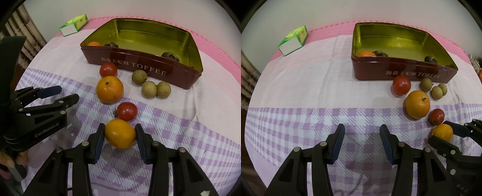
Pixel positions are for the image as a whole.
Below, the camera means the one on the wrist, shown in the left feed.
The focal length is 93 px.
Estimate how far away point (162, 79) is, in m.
0.148
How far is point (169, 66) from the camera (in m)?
0.116
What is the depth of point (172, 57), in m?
0.139
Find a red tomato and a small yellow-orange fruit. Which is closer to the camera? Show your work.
Red tomato: at (126, 111), depth ≈ 11.9 cm
Small yellow-orange fruit: at (120, 133), depth ≈ 9.6 cm
Compare the depths: 9.6 < 11.9
Closer to the camera: small yellow-orange fruit
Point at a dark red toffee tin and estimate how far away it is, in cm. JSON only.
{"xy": [135, 63], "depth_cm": 14.3}
